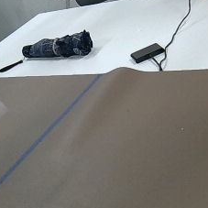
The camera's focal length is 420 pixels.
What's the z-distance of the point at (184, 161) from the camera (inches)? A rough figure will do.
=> 20
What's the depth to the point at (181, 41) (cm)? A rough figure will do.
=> 106
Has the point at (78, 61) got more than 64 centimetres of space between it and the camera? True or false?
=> True
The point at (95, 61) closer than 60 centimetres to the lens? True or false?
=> False
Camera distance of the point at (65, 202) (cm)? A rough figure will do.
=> 52
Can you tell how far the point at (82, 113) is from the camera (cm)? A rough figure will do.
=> 70
